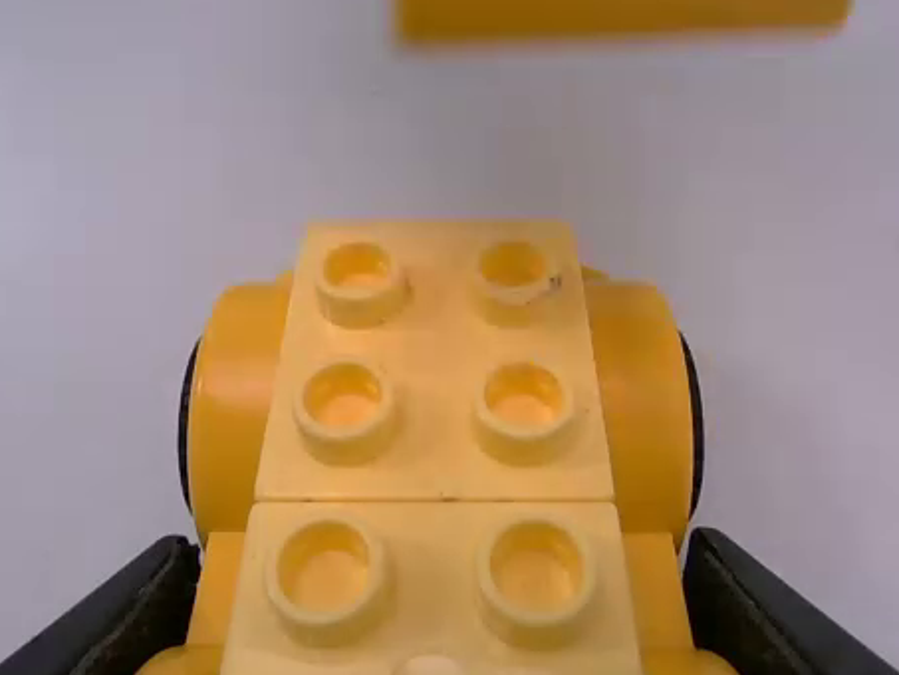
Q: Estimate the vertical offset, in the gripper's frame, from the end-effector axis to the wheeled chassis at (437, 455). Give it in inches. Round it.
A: 1 inch up
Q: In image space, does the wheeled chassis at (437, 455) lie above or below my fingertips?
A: above
